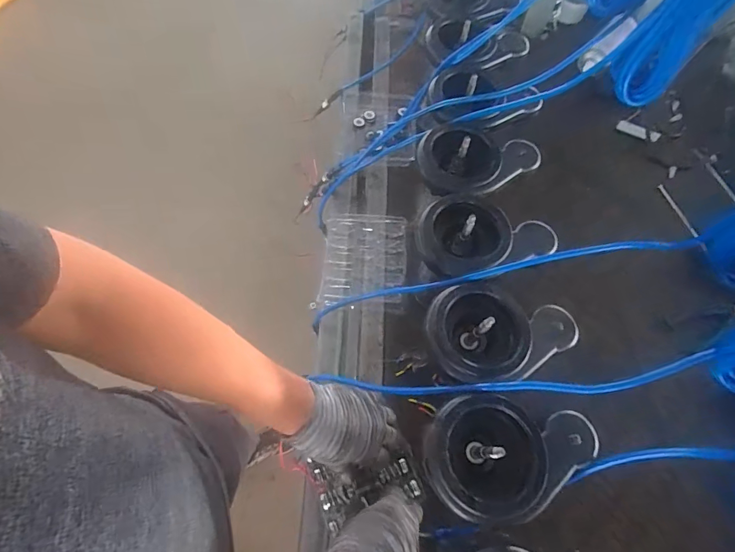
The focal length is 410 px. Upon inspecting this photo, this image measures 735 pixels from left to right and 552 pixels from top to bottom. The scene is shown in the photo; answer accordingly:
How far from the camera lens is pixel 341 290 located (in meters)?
0.65

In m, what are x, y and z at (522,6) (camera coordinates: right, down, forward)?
(0.226, -0.393, 0.600)

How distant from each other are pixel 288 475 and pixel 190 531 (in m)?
0.93

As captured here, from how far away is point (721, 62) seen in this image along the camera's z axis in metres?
0.90

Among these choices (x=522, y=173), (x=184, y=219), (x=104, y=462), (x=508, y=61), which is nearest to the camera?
(x=104, y=462)

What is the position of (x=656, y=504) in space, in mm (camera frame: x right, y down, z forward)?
(368, 291, 524)

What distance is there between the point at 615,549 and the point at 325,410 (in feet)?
1.40

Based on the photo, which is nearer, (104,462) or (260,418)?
(104,462)

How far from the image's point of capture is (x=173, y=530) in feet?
1.05

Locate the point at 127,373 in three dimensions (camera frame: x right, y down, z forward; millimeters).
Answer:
(-219, 89, 374)

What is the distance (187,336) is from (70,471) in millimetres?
152

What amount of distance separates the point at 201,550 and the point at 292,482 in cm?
91.3

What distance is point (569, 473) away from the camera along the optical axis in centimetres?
40.2

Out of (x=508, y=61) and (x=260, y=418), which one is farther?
(x=508, y=61)

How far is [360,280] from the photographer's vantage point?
650 mm

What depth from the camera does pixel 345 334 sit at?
0.64 meters

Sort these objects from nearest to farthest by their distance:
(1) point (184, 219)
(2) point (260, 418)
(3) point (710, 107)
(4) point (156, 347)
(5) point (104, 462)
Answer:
(5) point (104, 462) < (4) point (156, 347) < (2) point (260, 418) < (3) point (710, 107) < (1) point (184, 219)

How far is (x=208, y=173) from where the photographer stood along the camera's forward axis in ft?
7.29

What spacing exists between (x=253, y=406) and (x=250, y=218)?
203.1 centimetres

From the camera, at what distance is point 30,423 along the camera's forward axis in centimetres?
21.7

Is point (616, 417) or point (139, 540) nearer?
point (139, 540)

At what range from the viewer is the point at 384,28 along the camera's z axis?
98.1 cm

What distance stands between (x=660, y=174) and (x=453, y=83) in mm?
481
